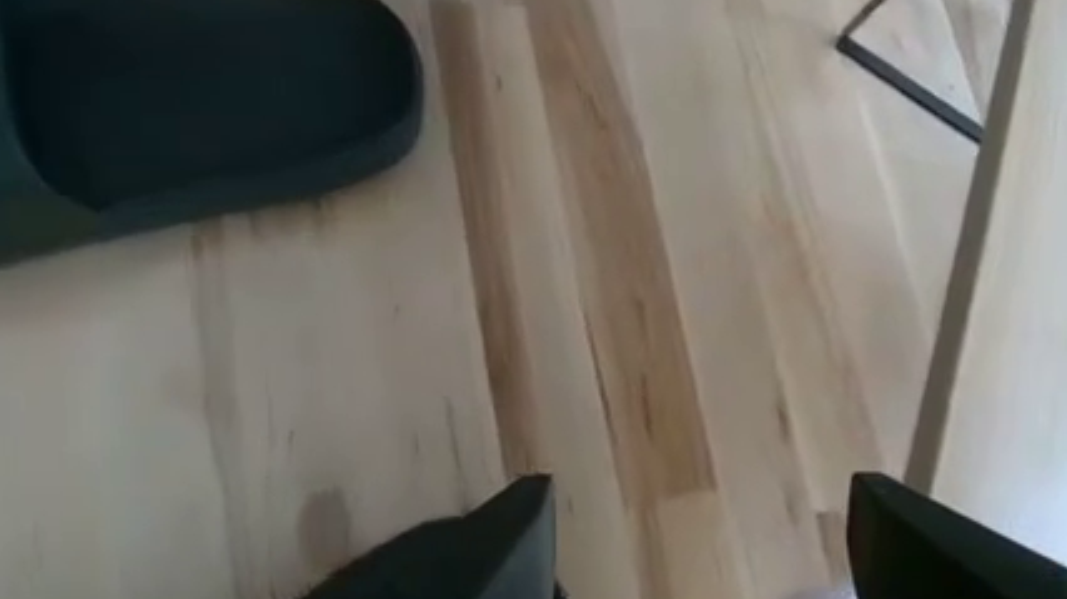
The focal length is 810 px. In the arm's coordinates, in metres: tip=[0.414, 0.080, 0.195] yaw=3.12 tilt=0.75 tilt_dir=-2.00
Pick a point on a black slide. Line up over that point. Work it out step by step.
Black slide: pixel (61, 111)
Spot straight below the gripper: (469, 588)
Gap right in the picture ~ -0.143 m
Gap up in the picture ~ 0.137 m
Picture right, in the arm's axes = (cos(yaw), sin(yaw)) = (cos(3.12), sin(3.12)) = (-1.000, 0.022)
Picture up, in the arm's axes = (-sin(yaw), cos(yaw)) = (-0.022, -1.000)
Move = gap right * picture right + gap up * picture up = -0.143 * (-1.000, 0.022) + 0.137 * (-0.022, -1.000) = (0.140, -0.140) m
Goal = tip + move = (0.414, 0.080) + (0.140, -0.140) = (0.554, -0.060) m
Distance to move = sqrt(0.140**2 + (-0.140)**2) = 0.198 m
Lined up before moving (within 0.02 m)? 0.198 >= 0.02, so no
